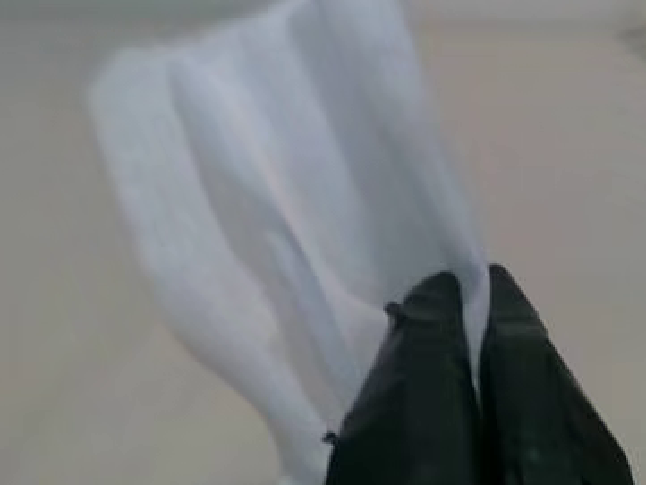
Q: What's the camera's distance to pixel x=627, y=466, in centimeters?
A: 7.1 cm
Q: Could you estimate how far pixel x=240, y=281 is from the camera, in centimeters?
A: 13.2 cm
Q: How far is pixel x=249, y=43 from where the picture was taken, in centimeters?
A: 13.4 cm
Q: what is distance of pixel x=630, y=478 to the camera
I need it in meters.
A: 0.070 m
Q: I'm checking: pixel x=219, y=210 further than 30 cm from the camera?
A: No
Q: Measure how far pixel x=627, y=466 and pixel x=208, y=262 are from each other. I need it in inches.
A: 3.2 in
